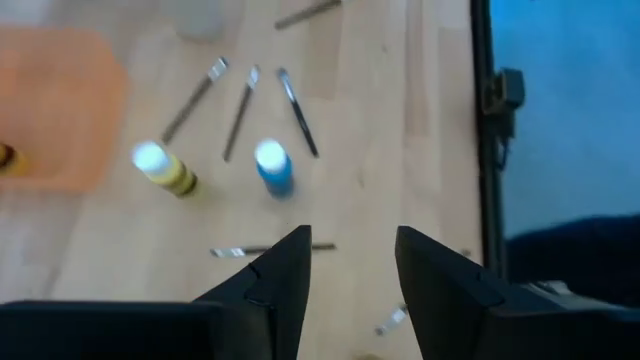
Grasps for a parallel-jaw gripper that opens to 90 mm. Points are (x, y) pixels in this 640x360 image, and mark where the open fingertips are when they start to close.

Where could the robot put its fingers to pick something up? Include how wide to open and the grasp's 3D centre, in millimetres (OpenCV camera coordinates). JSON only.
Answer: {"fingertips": [[472, 110], [527, 108]], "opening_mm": 72, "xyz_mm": [222, -92, 402]}

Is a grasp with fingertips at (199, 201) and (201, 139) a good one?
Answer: No

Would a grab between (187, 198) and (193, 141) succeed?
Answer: No

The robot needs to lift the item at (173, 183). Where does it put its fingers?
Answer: [[146, 190], [182, 150]]

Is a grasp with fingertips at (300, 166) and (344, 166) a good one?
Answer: No

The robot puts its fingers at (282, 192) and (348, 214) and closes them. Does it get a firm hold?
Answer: No

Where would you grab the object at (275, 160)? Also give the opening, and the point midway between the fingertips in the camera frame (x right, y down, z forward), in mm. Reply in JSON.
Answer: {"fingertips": [[249, 177], [300, 160]], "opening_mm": 54, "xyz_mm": [-48, -15, 324]}

